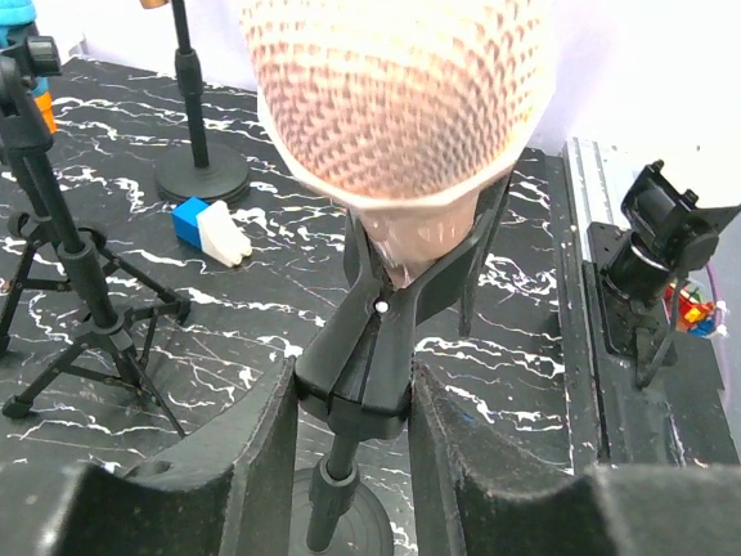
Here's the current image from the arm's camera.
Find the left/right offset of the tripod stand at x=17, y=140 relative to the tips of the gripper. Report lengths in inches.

left by 6.1 inches

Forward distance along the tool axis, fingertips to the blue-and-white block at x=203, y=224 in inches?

~11.7 inches

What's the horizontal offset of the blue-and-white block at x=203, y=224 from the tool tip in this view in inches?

left by 6.0 inches

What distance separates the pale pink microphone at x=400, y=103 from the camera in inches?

~3.4 inches

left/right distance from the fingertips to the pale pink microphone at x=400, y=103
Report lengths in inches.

right by 0.3 inches

